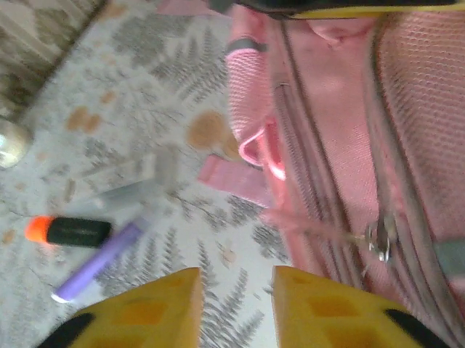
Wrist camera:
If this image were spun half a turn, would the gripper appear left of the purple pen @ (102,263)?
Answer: yes
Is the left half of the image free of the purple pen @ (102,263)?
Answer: no
